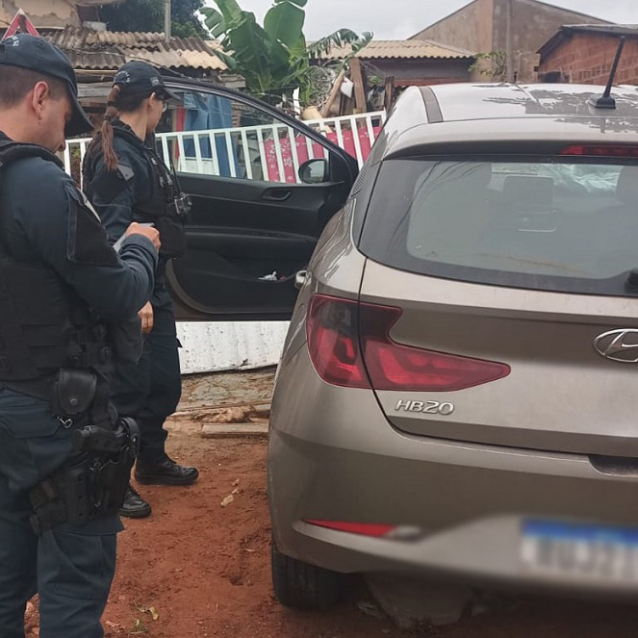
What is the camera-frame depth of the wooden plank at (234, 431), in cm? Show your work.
Edges: (200, 431), (268, 429)
Physical size across the line of sight ≈ 38.0 cm
Size in the image = √((268 − 200)² + (431 − 429)²) = 68 px
Focal length ≈ 800 px
Depth = focal length × physical size / size in the image = 800 × 38.0 / 68 = 447.1 cm
